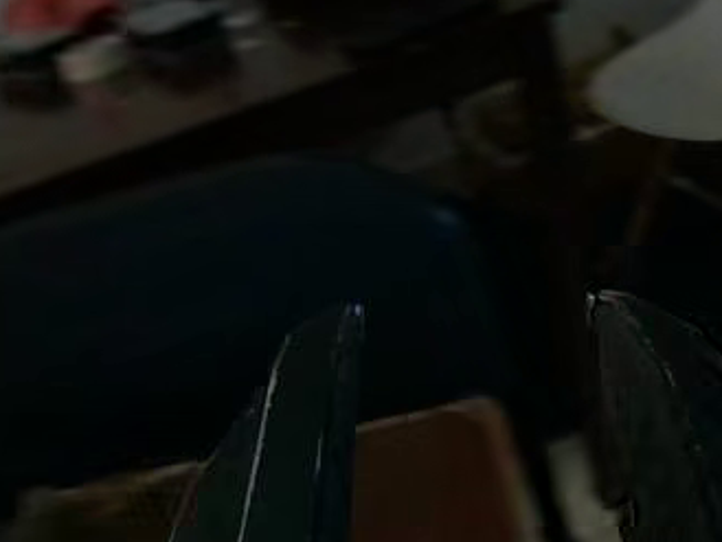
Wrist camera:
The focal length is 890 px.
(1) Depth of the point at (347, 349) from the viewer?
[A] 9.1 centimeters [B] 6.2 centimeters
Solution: A
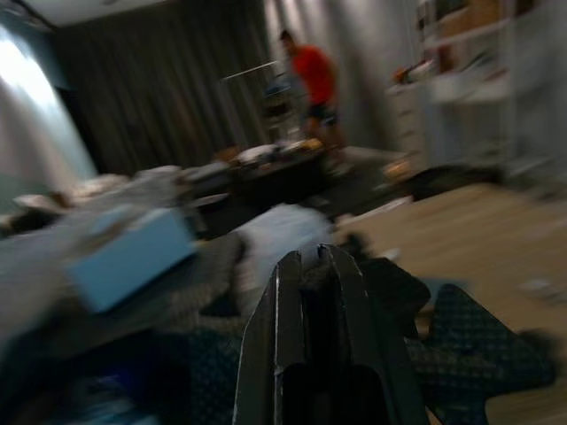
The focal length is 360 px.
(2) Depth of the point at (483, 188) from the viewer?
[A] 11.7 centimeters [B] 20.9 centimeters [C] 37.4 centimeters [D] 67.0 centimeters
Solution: D
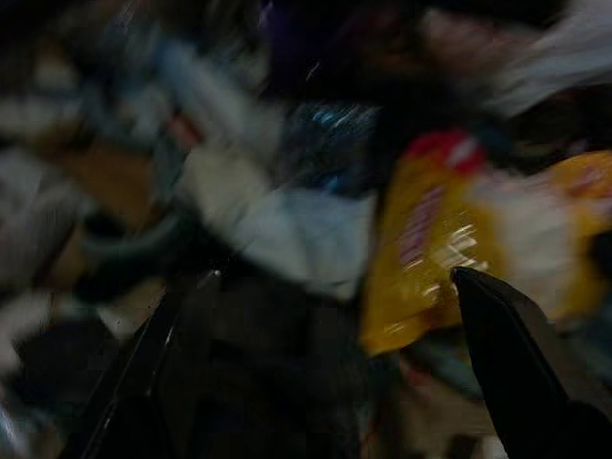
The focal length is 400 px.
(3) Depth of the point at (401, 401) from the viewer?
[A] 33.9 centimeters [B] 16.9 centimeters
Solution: B
